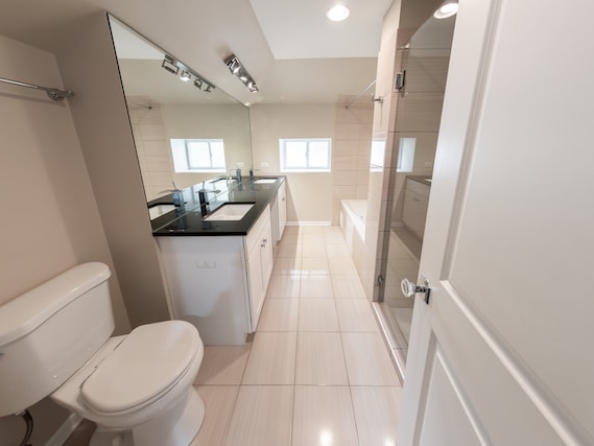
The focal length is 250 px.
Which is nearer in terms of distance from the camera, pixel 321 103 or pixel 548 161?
pixel 548 161

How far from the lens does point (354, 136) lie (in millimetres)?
3953

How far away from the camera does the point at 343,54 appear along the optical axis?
2.59 meters

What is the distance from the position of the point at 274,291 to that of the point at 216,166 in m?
1.48

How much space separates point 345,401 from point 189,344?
0.97m

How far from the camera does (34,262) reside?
1.18 meters

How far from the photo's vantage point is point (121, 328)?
166 cm

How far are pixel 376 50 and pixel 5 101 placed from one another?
2.75 m

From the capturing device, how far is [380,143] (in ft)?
6.56

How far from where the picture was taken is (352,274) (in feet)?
9.44

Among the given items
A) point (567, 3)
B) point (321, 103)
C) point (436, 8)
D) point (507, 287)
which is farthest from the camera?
point (321, 103)

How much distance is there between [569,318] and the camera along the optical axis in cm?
37

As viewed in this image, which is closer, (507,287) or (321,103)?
(507,287)

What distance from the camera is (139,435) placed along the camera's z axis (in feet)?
3.88

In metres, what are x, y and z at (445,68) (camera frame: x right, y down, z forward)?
(0.90, -0.93, 1.46)

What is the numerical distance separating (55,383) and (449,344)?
1527 mm

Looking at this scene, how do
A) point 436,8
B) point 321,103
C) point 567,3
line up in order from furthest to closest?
point 321,103 → point 436,8 → point 567,3

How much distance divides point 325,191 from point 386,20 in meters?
2.67

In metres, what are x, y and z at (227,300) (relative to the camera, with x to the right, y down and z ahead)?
(-0.49, 0.54, 1.78)

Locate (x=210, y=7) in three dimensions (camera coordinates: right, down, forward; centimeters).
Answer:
(-51, -127, 150)

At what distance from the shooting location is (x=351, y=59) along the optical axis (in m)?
2.70

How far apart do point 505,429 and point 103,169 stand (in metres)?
1.88

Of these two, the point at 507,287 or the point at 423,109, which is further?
the point at 423,109
